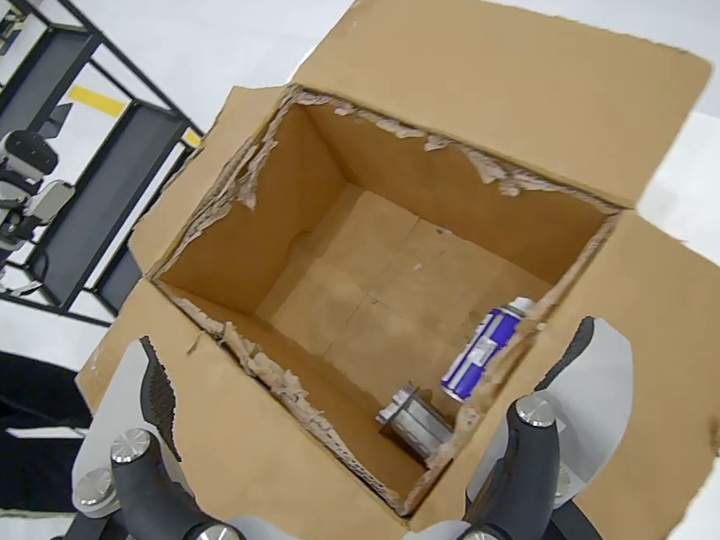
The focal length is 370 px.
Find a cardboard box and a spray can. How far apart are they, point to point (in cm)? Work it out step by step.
Cardboard box: at (455, 157), depth ≈ 28.8 cm
Spray can: at (496, 330), depth ≈ 33.0 cm
Offset in the image plane ≈ 14.6 cm
Depth offset = 33.0 - 28.8 = 4.2 cm
Distance = √(offset in the image plane² + depth offset²) = √(14.6² + 4.2²) = 15.2 cm
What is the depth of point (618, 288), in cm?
22.1
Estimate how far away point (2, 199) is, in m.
0.40
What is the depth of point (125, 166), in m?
1.26
